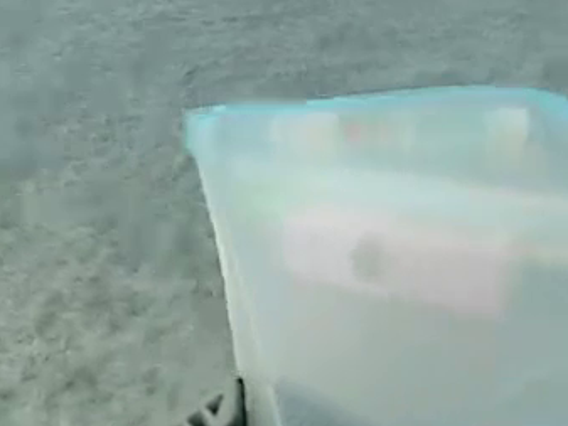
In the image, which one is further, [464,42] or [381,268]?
[464,42]

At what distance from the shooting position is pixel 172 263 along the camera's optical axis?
22.6 centimetres

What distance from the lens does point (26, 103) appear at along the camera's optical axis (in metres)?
0.28

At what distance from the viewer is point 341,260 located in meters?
0.20

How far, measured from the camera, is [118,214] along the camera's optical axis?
0.24m

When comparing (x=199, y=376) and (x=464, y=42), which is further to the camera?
(x=464, y=42)

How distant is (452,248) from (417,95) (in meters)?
0.07

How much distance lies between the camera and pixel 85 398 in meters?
0.20

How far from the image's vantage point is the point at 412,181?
22.0 centimetres

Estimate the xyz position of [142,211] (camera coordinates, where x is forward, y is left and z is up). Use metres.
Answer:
(0.240, 0.044, 0.000)

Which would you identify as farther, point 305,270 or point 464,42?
point 464,42

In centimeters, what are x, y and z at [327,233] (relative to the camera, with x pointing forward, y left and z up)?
(20.9, -1.2, -0.6)

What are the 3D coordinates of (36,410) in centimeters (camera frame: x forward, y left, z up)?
(20.2, 6.5, -5.2)

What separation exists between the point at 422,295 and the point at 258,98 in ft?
0.34

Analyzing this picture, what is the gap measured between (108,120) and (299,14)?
8.1cm

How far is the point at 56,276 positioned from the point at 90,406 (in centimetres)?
4.5

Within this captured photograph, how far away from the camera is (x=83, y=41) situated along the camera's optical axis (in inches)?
11.65

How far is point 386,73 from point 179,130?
73mm

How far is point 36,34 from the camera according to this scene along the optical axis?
0.30 m

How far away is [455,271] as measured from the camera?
0.644 ft

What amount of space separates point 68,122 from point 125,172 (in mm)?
34
